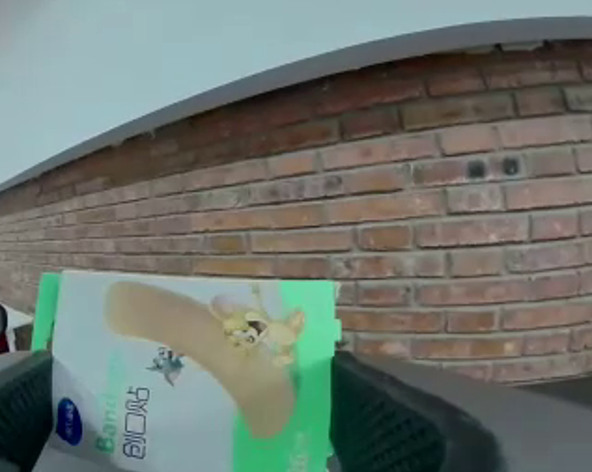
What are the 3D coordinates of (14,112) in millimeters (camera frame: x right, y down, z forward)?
(-1139, -526, 700)

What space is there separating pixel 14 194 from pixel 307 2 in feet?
5.23

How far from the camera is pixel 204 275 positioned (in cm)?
71.5

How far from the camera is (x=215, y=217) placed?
0.69 m

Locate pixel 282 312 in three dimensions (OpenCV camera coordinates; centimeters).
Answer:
(-0.3, 2.2, 8.3)

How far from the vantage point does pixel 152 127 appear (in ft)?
2.10

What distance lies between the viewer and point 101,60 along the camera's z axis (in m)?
0.56

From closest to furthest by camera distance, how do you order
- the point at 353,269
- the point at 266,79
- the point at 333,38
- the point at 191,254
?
the point at 333,38, the point at 266,79, the point at 353,269, the point at 191,254

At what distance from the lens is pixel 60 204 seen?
0.84m

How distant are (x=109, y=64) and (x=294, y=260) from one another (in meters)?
0.71

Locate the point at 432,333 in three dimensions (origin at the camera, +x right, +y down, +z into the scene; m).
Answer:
(0.289, 0.198, 0.595)

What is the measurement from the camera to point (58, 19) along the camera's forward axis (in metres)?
0.58

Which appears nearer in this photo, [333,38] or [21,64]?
[333,38]

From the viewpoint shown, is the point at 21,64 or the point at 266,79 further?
the point at 21,64

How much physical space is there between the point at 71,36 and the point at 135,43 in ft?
1.17

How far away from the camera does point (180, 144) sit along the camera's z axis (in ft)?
2.25

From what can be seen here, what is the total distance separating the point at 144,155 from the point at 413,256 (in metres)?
0.74

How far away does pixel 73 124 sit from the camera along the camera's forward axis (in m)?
0.61

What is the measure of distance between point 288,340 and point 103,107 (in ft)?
2.62

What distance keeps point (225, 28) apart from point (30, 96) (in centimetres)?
88.1

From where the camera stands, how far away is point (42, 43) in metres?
0.61

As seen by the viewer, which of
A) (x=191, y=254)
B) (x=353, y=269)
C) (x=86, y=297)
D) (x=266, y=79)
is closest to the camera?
(x=86, y=297)

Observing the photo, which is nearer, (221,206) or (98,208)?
(221,206)
